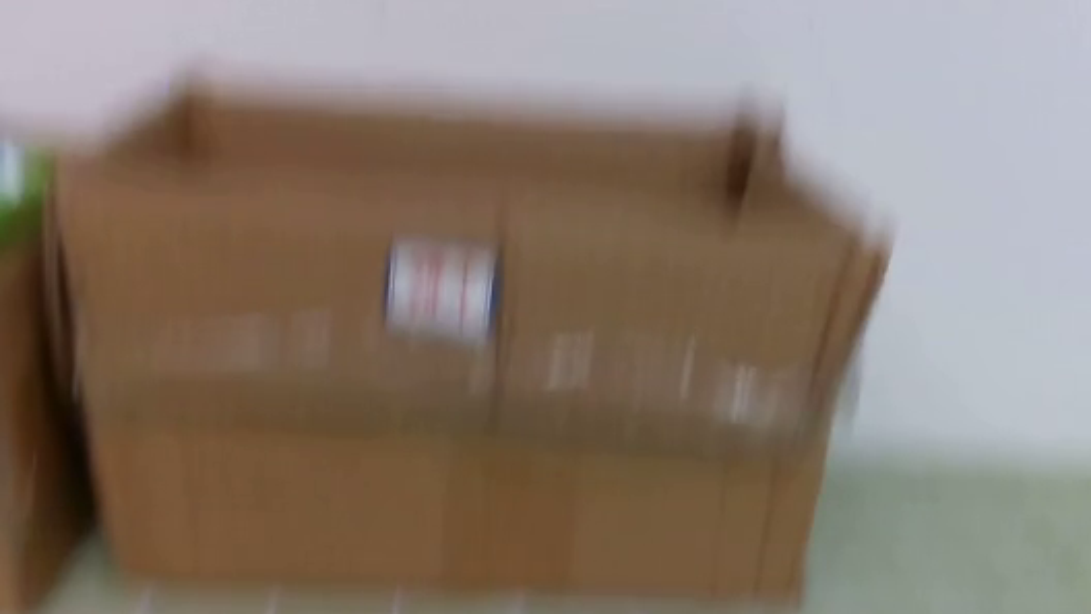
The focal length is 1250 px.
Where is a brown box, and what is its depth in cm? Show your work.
Location: (461, 348)
Opposite edges: (65, 326), (843, 368)
Size in pixels = √((843 - 65)² + (368 - 326)²) = 779 px
Actual size ≈ 28.5 cm
Distance = focal length · actual size / size in pixels = 1250 · 28.5 / 779 = 45.7 cm
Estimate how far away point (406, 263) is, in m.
0.442
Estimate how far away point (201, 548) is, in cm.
50.6
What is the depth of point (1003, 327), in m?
0.691
